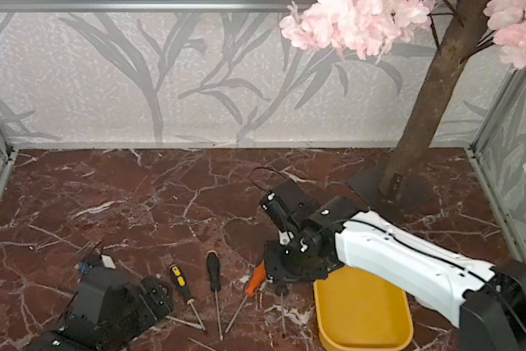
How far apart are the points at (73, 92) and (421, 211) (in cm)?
83.1
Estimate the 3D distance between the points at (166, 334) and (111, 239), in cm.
25.0
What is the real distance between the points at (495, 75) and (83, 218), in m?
0.972
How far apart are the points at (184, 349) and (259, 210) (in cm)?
35.3
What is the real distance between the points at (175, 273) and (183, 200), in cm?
20.4
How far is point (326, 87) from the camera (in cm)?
114.8
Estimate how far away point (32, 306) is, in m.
0.960
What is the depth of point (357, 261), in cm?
62.4
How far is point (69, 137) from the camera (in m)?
1.258
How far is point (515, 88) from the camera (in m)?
1.097
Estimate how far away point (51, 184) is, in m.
1.162
